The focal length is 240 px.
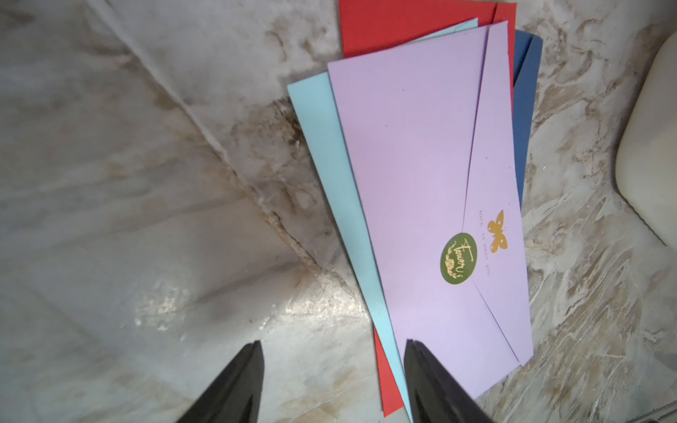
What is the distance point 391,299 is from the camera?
0.458ft

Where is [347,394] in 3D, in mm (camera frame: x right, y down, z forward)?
(8, 99, 143)

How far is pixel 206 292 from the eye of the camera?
0.105 m

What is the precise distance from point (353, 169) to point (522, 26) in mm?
141

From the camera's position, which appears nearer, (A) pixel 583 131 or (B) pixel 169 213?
(B) pixel 169 213

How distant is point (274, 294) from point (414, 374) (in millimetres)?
69

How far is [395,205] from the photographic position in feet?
0.433

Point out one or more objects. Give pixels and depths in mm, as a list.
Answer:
- green seal [459,258]: 156 mm

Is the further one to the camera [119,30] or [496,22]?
[496,22]

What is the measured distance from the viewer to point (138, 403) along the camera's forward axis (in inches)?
4.02

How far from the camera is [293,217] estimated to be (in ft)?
0.374

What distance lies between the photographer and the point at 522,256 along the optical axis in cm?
18.1

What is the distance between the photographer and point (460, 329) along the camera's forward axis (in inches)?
6.66

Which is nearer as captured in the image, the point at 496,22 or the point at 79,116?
the point at 79,116

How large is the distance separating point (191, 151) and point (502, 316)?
22.9 centimetres

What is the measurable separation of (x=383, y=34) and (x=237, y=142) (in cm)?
8.5

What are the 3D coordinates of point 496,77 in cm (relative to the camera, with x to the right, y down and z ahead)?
(9.7, -7.9, 14.1)

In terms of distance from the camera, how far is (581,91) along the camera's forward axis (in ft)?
0.579
